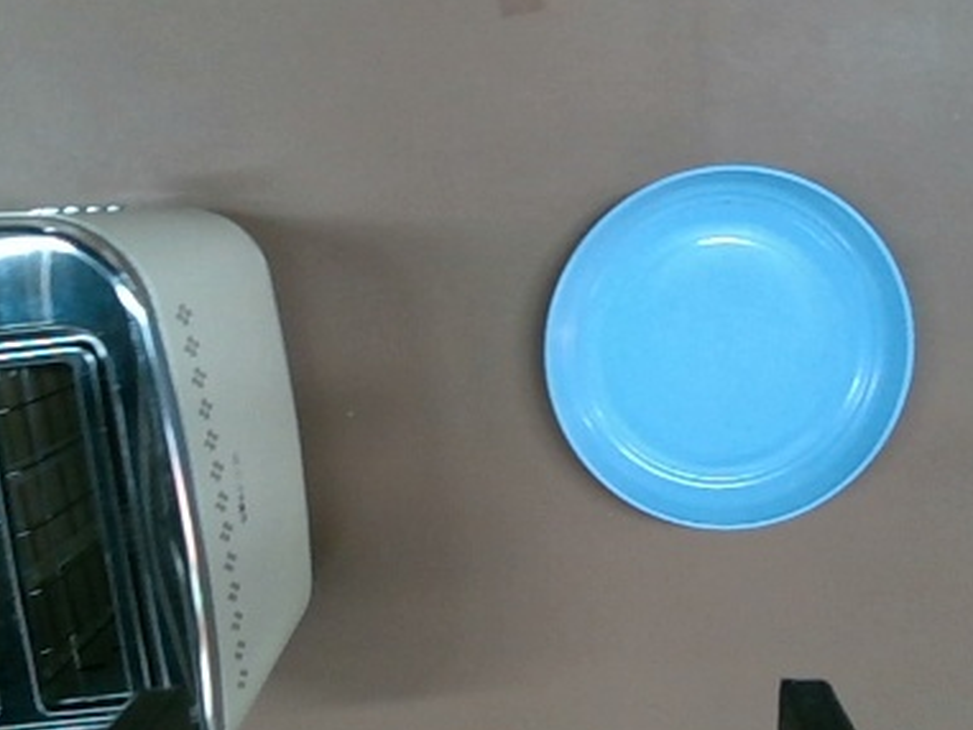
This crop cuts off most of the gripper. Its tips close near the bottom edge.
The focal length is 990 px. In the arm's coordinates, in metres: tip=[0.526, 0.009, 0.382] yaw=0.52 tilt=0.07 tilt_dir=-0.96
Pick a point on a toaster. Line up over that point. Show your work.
Toaster: pixel (226, 447)
Going straight down, the gripper lands at: (532, 331)
Offset right in the image ≈ -0.131 m
Offset up in the image ≈ -0.027 m
Image right, in the arm's axes = (cos(yaw), sin(yaw)) = (cos(0.52), sin(0.52)) = (0.868, 0.497)
Image up, in the arm's axes = (-sin(yaw), cos(yaw)) = (-0.497, 0.868)
Move = offset right × image right + offset up × image up = -0.131 × (0.868, 0.497) + (-0.027) × (-0.497, 0.868) = (-0.100, -0.089) m
Goal = tip + move = (0.526, 0.009) + (-0.100, -0.089) = (0.426, -0.080) m
Distance to move = √((-0.100)² + (-0.089)²) = 0.134 m
Lined up to begin with (within 0.02 m)? 0.134 ≥ 0.02, so no
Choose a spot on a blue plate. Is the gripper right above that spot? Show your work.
Blue plate: pixel (731, 345)
Going straight down, the gripper lands at: (532, 331)
Offset right in the image ≈ 0.110 m
Offset up in the image ≈ -0.010 m
Image right, in the arm's axes = (cos(yaw), sin(yaw)) = (cos(0.52), sin(0.52)) = (0.868, 0.497)
Image up, in the arm's axes = (-sin(yaw), cos(yaw)) = (-0.497, 0.868)
Move = offset right × image right + offset up × image up = 0.110 × (0.868, 0.497) + (-0.010) × (-0.497, 0.868) = (0.100, 0.046) m
Goal = tip + move = (0.526, 0.009) + (0.100, 0.046) = (0.626, 0.055) m
Distance to move = √(0.100² + 0.046²) = 0.110 m
Lined up (within 0.02 m)? 0.110 ≥ 0.02, so no
